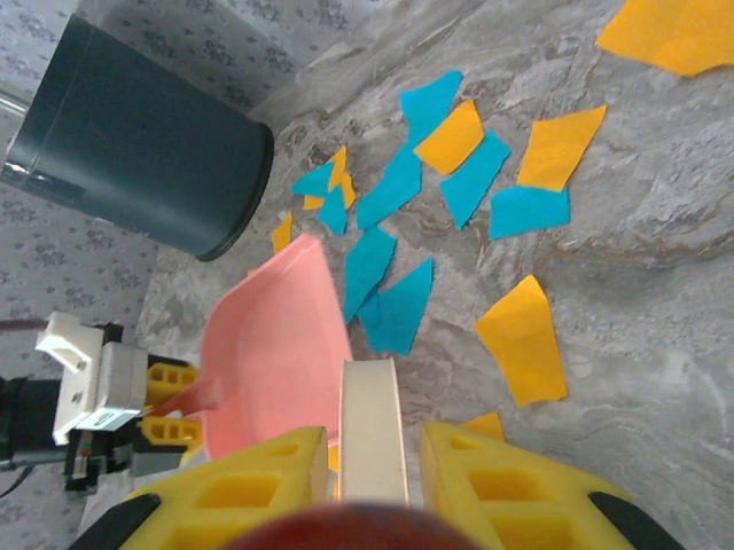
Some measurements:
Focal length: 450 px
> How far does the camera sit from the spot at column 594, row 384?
approx. 242 millimetres
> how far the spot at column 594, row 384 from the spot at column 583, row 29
approx. 254 millimetres
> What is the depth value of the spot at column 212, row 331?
approx. 344 millimetres
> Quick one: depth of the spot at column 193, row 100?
approx. 570 millimetres
